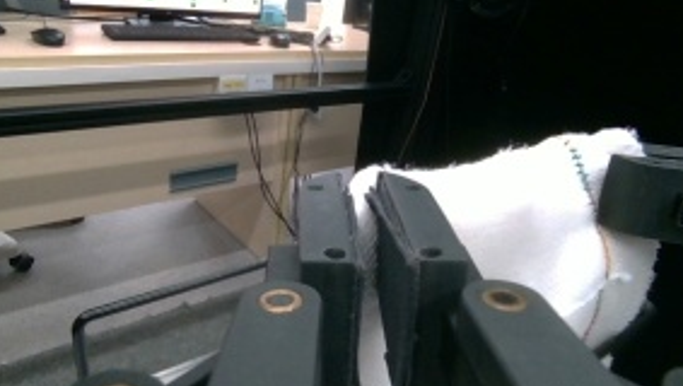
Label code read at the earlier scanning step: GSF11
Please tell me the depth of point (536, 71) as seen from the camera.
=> About 1.35 m
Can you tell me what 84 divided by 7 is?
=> 84 divided by 7 is 12.
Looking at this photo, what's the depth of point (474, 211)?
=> About 0.16 m
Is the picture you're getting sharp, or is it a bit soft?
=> It's a bit soft, with fine details looking blurry.
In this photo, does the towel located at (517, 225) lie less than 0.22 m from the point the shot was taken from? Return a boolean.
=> True
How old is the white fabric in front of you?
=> I can't tell its age from a photo.
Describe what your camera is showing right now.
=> My dark gripper fingers are at a piece of white fabric, with another dark gripper-like part at the right and a desk holding a keyboard and mouse in the background.
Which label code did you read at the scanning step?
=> The label code I read was GSF11.
